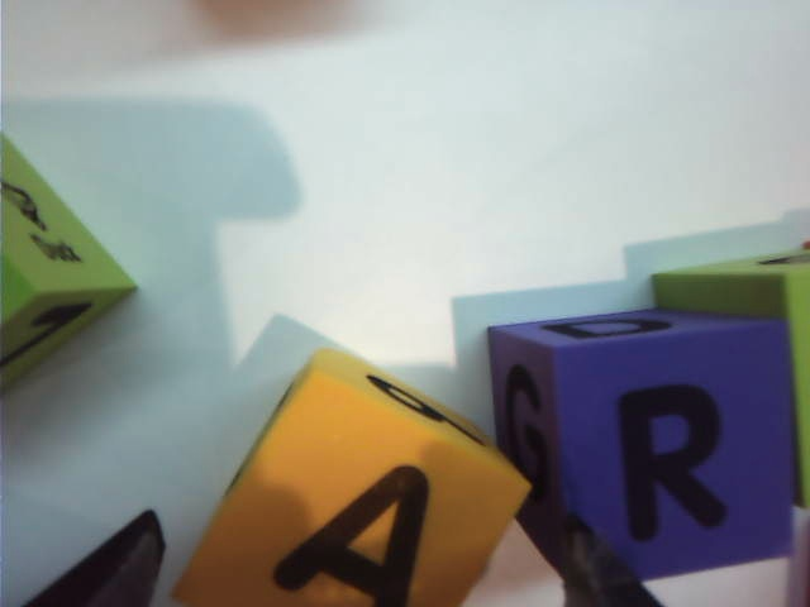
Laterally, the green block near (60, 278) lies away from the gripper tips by 2.3 in left.
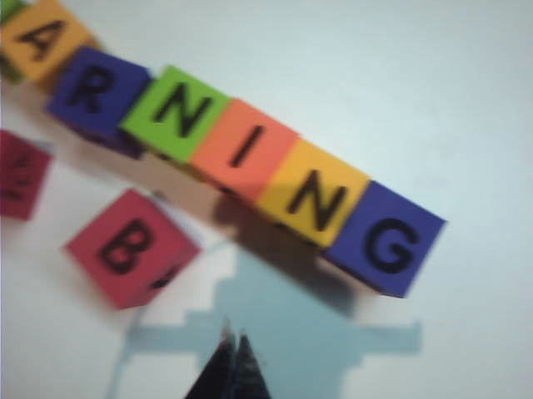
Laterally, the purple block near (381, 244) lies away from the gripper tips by 2.8 in right.
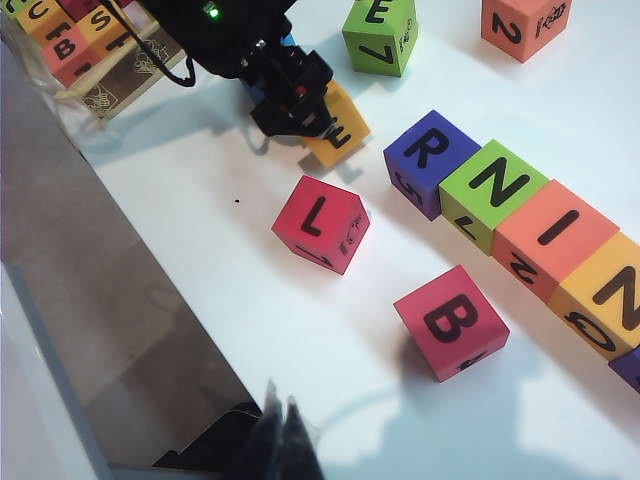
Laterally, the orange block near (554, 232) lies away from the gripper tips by 5.8 in right.
